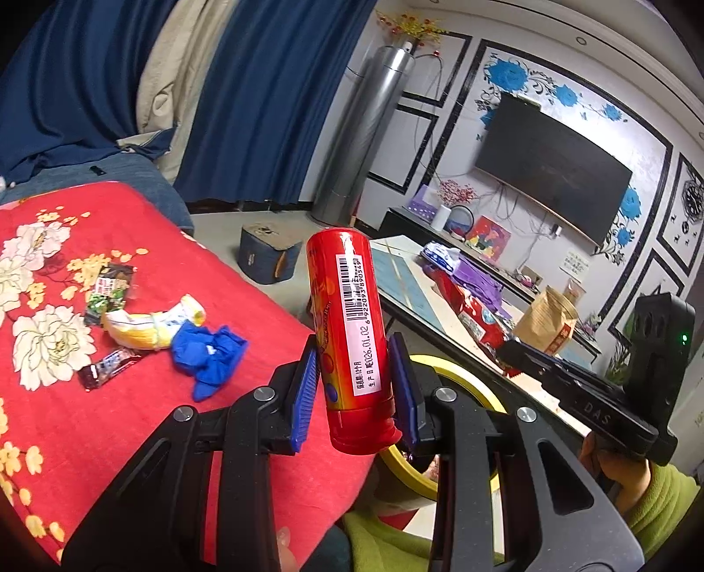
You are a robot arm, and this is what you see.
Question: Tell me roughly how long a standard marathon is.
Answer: A standard marathon is about 42.2 kilometres long.

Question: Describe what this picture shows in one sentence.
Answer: A black gripper holds a red cylindrical container with a barcode in a room with a red floral bedspread, blue curtains and a wall-mounted television.

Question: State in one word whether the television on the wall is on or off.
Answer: Off

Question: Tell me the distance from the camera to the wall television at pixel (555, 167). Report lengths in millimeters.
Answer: Approximately 1487 millimetres.

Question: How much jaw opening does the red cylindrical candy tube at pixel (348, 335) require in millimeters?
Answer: Around 27 millimetres, I'd say.

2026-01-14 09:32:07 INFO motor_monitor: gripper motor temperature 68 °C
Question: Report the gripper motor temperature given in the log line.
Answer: The gripper motor temperature is 68 °C.

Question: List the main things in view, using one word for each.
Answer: Gripper, container, bedspread, wrappers, curtains, television, table, bin

